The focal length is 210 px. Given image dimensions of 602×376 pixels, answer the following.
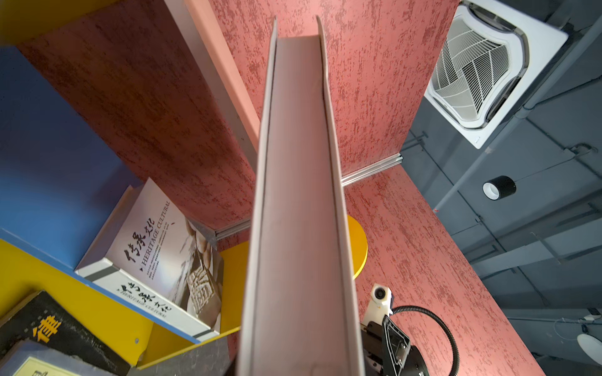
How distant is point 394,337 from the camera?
0.351 meters

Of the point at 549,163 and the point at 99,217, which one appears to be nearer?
the point at 99,217

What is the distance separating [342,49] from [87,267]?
583mm

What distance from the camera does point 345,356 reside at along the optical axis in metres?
0.072

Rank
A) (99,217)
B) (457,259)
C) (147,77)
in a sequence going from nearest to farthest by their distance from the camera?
(99,217)
(147,77)
(457,259)

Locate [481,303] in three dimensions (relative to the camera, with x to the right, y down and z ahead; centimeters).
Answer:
(63.7, 38.1, 73.4)

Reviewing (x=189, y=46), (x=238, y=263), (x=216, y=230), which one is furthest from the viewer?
(x=216, y=230)

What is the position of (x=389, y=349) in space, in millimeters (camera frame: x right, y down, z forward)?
(28, 46, 64)

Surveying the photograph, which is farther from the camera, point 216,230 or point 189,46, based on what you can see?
point 216,230

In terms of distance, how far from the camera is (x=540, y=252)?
2.021 m

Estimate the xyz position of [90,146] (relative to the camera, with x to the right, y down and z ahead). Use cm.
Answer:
(-33.8, -6.1, 34.2)

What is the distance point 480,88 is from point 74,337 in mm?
2474

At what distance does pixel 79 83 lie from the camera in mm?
392

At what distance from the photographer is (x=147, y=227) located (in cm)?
34.0

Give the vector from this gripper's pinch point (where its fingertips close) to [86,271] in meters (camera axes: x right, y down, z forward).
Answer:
(-0.263, 0.047, 0.167)

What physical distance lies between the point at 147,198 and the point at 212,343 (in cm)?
37.8

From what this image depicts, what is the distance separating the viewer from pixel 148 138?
522mm

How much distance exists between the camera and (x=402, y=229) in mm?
892

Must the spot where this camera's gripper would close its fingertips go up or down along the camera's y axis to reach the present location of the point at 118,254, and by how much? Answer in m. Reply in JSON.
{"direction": "down", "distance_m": 0.032}

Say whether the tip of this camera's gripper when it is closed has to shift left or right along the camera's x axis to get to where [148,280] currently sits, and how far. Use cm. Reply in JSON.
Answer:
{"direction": "left", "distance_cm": 21.8}

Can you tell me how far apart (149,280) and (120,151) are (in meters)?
0.379

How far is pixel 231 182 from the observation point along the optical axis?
763mm

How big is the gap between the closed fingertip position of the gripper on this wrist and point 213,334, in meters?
0.424

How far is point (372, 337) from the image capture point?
7.3cm

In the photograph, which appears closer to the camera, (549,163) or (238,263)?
(238,263)

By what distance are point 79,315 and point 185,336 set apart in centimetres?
17.1

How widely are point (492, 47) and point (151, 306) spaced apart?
2.301m
